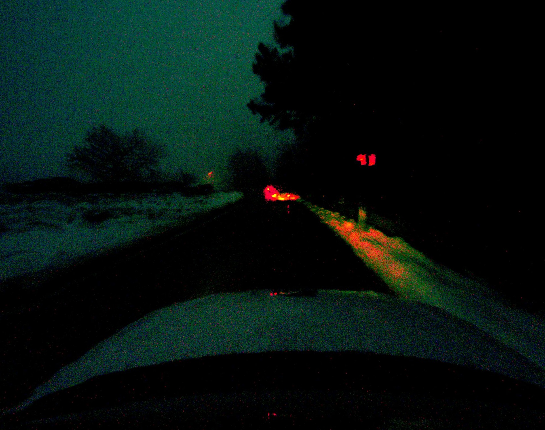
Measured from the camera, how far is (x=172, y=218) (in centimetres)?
1280

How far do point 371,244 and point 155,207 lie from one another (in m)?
15.8

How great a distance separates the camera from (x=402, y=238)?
22.2 ft

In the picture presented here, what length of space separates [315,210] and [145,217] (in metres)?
8.98

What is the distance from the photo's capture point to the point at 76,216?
13419mm

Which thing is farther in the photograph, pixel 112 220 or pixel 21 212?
pixel 21 212

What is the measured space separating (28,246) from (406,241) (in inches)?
358

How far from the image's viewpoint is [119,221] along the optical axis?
1102 centimetres

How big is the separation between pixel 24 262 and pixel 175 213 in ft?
31.3

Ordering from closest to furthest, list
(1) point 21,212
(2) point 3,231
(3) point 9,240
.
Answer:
1. (3) point 9,240
2. (2) point 3,231
3. (1) point 21,212

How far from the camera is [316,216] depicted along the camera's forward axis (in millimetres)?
13504

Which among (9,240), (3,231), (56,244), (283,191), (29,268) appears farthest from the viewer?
(283,191)

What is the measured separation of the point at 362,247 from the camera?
658 cm

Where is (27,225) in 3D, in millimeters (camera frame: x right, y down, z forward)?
(-8549, 297, 10580)

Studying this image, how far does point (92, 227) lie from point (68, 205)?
44.2ft

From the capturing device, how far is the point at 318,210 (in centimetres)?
1570

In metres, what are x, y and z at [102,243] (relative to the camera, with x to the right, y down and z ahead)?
(-4.31, 0.68, 7.63)

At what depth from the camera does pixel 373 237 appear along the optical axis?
7626mm

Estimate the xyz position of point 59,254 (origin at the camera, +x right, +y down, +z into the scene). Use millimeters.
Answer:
(-4553, 811, 6518)

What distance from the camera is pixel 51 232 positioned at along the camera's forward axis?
8910mm

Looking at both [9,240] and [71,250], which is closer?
[71,250]

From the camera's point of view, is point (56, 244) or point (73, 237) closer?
point (56, 244)

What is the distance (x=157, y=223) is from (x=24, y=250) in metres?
4.41
